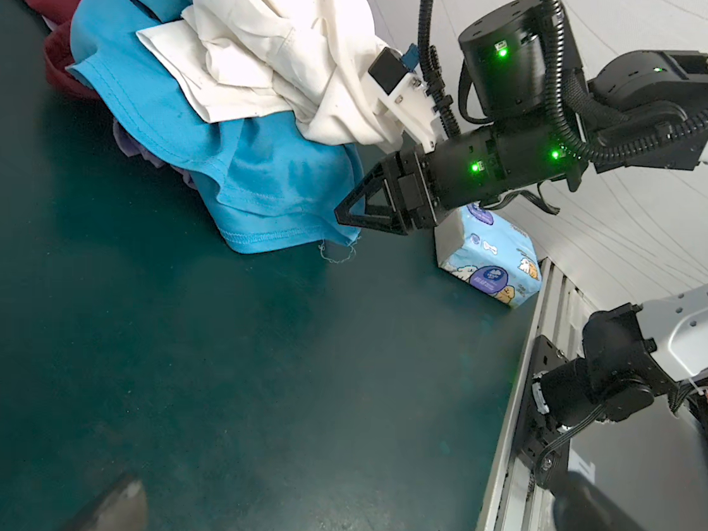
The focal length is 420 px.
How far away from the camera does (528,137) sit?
0.317 meters

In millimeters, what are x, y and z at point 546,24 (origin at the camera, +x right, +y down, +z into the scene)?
(123, -144, 272)

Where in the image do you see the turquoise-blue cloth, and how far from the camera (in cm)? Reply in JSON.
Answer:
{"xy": [170, 84], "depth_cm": 34.0}

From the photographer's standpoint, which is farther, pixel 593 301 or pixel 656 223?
pixel 593 301

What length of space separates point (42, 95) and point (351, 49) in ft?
0.903

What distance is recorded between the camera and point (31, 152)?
13.28 inches

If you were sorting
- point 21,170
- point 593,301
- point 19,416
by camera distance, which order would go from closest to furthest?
point 19,416 < point 21,170 < point 593,301

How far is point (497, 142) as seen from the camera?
331 millimetres

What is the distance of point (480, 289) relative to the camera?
0.590 metres

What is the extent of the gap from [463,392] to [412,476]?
0.127 metres

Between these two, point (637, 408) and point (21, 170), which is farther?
point (637, 408)

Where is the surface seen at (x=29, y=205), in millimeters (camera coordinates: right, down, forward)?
(-243, -42, 316)

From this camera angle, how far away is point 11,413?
249mm

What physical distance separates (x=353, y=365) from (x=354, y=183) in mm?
168

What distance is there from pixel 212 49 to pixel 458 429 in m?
0.410

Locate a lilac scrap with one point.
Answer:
(135, 147)

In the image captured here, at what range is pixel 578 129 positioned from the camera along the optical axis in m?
0.299

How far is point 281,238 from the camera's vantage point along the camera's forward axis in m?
0.410

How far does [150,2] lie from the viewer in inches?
14.55
